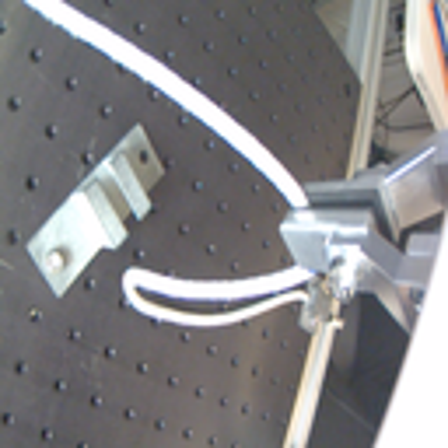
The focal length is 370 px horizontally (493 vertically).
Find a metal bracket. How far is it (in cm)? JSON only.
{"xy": [92, 218], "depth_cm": 19.3}
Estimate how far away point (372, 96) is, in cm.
41.7
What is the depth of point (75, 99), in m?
0.202
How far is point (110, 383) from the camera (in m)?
0.218
